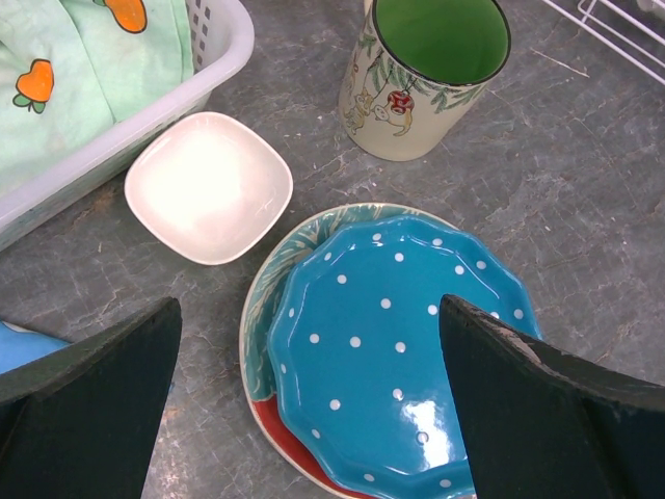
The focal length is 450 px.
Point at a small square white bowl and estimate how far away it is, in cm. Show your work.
Position in the image: (210, 184)
Edges: (156, 139), (262, 236)
Size in pixels = sqrt((262 - 156)**2 + (236 - 139)**2) = 144 px
Real size ~ 10.2 cm
Distance from the camera = focal length * real size / size in pixels = 450 * 10.2 / 144 = 31.9 cm
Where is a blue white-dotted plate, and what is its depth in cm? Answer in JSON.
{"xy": [366, 400], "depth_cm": 30.9}
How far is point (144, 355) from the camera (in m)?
0.115
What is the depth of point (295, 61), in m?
0.408
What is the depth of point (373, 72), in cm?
31.7
